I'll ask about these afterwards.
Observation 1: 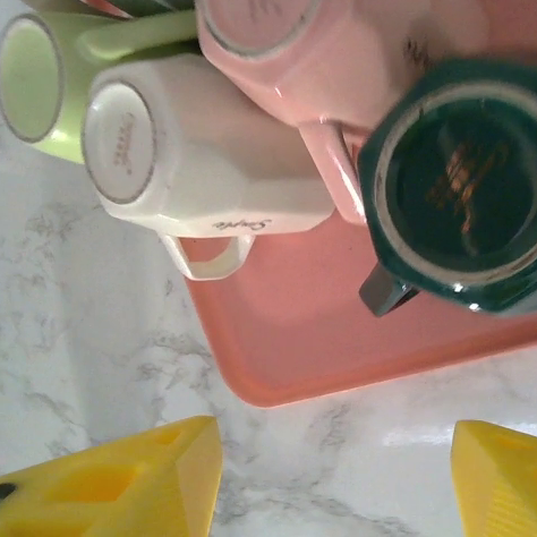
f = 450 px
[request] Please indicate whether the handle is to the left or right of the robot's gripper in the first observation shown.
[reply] right
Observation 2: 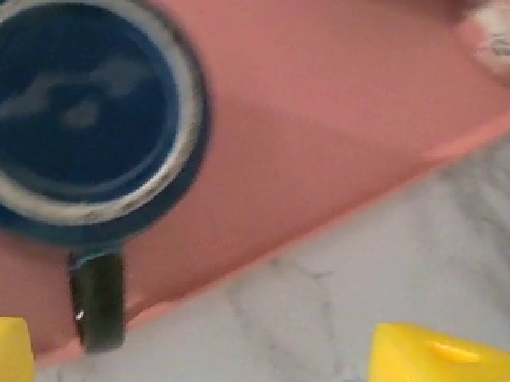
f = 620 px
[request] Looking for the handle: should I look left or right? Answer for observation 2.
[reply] left
